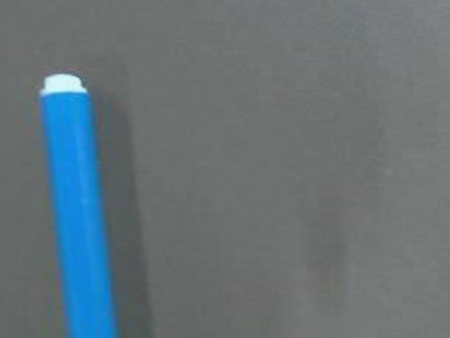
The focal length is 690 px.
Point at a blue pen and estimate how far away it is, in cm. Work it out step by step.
Pixel: (66, 109)
Endpoints: (64, 287), (108, 281)
Size in the image = √((108 − 64)² + (287 − 281)²) = 44 px
True size ≈ 1.4 cm
Depth = focal length × true size ÷ size in the image = 690 × 1.4 ÷ 44 = 22.0 cm
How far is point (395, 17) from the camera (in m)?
0.233
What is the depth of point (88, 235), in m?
0.221
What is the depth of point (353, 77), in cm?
23.4
